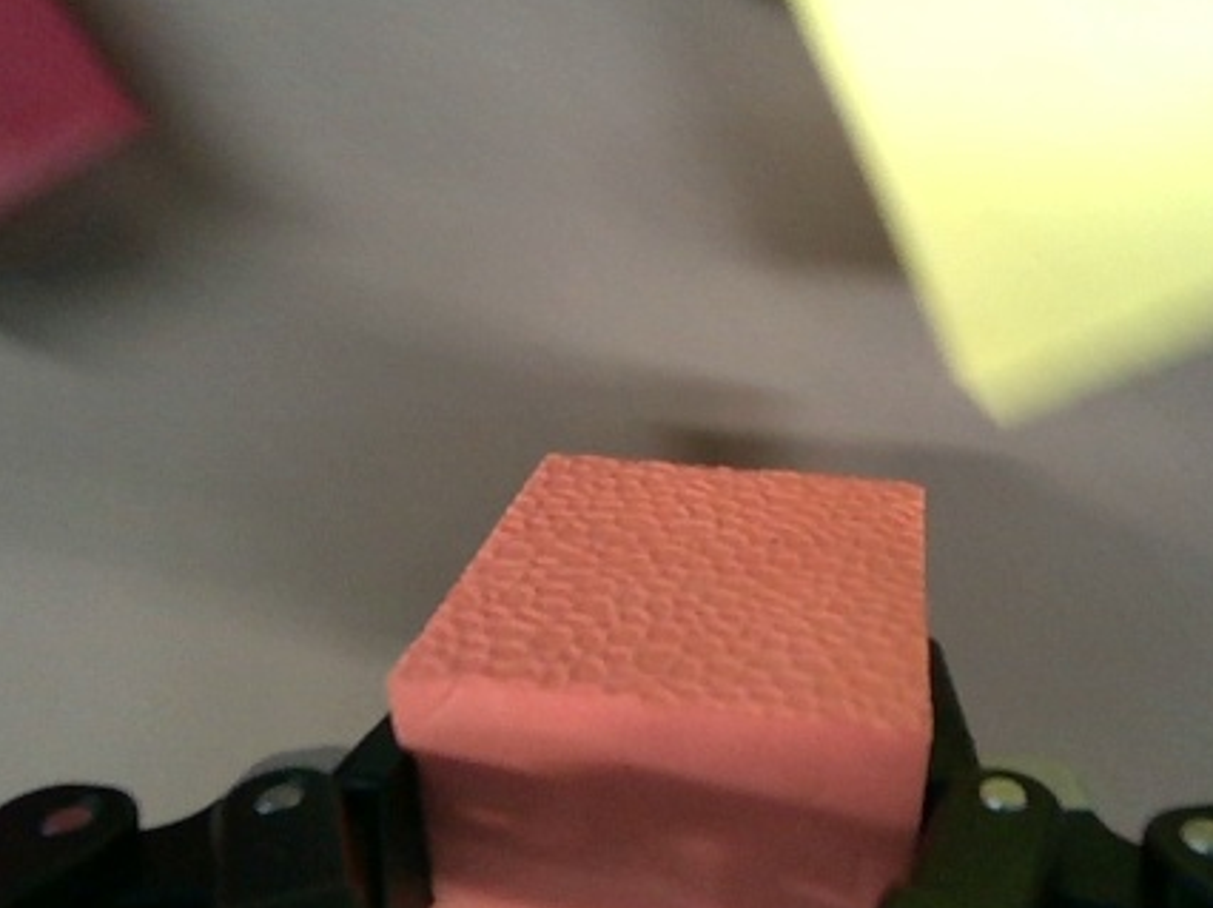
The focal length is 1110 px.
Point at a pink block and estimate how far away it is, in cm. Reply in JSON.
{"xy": [659, 707], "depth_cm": 11.7}
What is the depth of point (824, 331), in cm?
20.2
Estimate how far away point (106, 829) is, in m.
0.10
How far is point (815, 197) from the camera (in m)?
0.19
